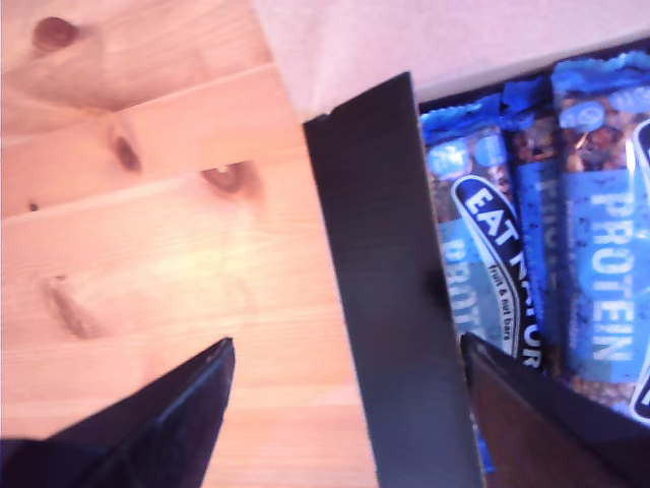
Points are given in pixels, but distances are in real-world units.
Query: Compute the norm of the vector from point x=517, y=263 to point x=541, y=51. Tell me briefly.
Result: Approximately 2.7 in.
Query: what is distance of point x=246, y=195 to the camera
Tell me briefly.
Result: The depth is 10.5 in.
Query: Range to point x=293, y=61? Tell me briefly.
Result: Somewhere near 5.9 in.
